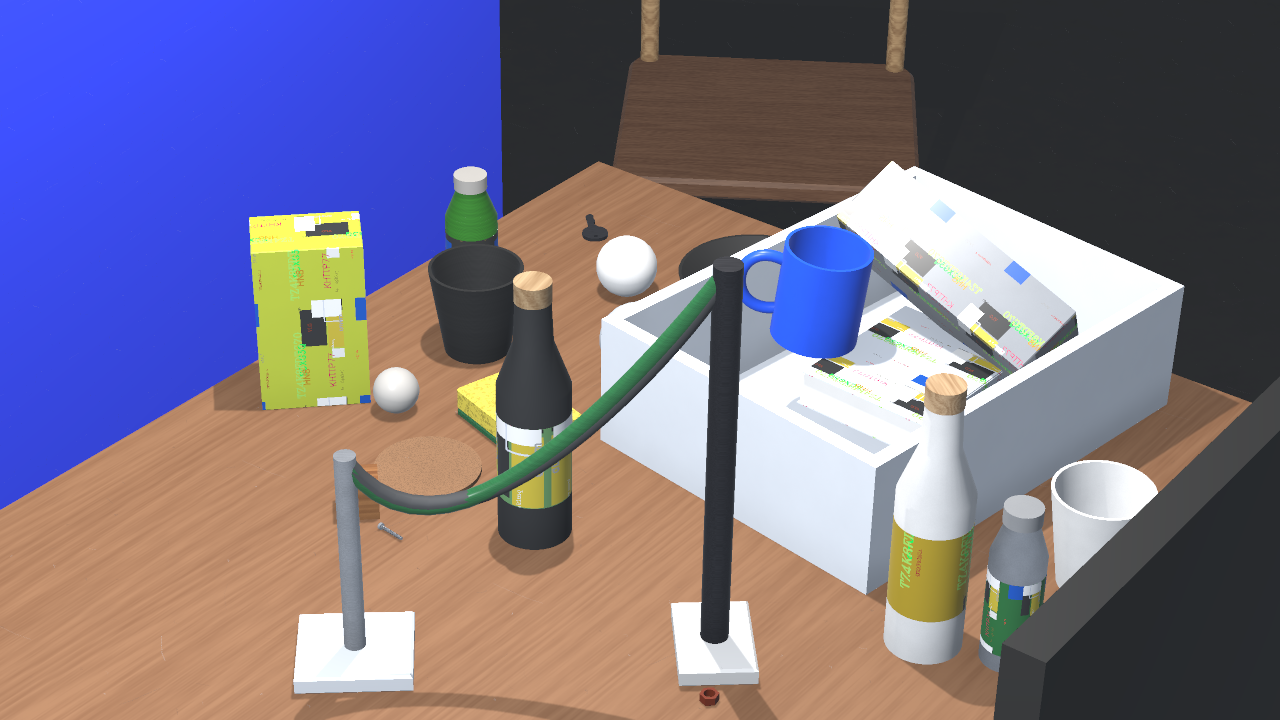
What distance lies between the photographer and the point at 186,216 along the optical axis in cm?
232.7

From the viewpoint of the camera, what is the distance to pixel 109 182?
87.86 inches

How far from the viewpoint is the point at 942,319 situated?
2.160 m

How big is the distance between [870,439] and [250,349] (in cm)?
65.8

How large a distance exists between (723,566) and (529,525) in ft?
0.691

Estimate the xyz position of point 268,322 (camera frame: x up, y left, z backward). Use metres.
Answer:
(0.032, 0.314, -2.141)

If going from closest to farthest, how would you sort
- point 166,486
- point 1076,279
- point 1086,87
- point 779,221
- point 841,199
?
point 166,486
point 1076,279
point 841,199
point 779,221
point 1086,87

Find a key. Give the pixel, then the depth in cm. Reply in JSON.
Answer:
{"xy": [594, 230], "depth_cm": 246.1}

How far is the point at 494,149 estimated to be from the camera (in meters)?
2.679

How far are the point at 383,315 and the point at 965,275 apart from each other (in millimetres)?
548

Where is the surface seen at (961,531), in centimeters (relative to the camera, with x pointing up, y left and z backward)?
(-12.5, -23.5, -184.6)

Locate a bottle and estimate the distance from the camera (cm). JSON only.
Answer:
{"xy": [533, 420], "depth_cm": 195.5}

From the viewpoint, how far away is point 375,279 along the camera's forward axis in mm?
2589

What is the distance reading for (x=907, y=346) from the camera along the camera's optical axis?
215.1cm

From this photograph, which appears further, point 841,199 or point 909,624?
point 841,199

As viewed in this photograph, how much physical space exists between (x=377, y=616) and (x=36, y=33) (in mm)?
585

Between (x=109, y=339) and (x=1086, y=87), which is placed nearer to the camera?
(x=109, y=339)

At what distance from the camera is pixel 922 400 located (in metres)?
2.072

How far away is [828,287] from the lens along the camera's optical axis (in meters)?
2.074
